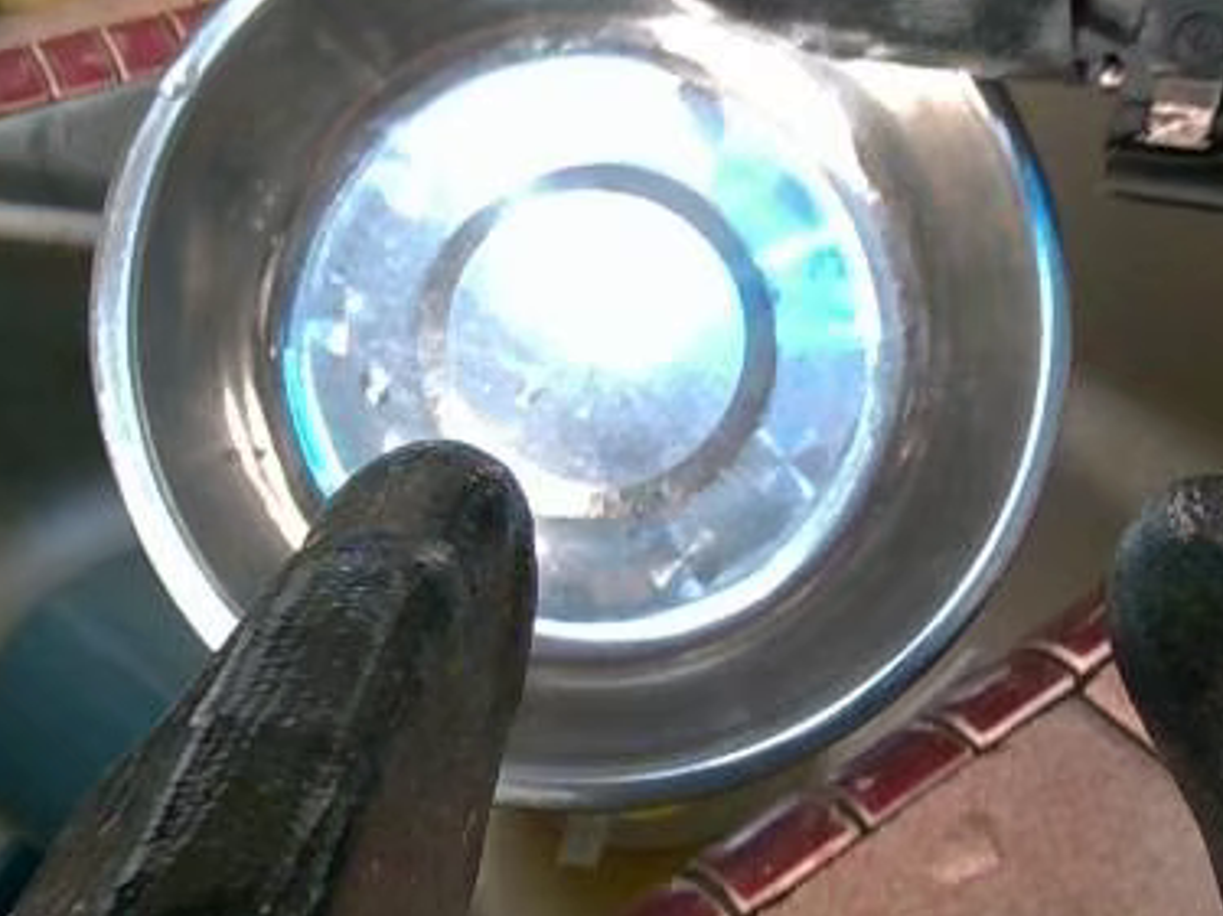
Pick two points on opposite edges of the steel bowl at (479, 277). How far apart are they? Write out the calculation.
Actual size ≈ 15.2 cm
Edges: (182, 53), (953, 634)
Size in pixels = √((953 - 182)² + (634 - 53)²) = 965 px
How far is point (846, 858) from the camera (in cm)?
16.0
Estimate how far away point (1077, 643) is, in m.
0.186
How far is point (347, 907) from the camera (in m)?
0.060
